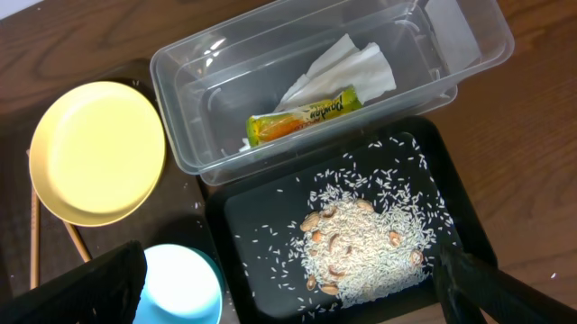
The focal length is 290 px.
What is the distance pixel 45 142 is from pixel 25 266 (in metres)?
0.164

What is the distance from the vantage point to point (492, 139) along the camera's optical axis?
33.9cm

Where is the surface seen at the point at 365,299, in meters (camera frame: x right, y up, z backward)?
(0.090, -0.156, -0.327)

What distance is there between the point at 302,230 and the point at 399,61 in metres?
0.239

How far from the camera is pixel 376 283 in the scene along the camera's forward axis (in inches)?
12.94

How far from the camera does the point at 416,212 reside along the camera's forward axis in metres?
0.335

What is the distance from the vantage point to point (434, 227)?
1.086 ft

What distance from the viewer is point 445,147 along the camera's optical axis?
13.08 inches

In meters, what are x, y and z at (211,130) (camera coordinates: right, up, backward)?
(-0.095, 0.038, -0.375)

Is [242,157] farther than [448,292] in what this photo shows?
Yes

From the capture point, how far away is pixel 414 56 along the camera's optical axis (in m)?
0.359

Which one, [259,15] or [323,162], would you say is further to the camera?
[323,162]

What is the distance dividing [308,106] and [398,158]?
0.123 metres

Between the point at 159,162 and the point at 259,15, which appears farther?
the point at 159,162

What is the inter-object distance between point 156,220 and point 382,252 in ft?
0.913

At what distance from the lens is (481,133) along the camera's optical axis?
0.341 m

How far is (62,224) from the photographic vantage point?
1.251 ft
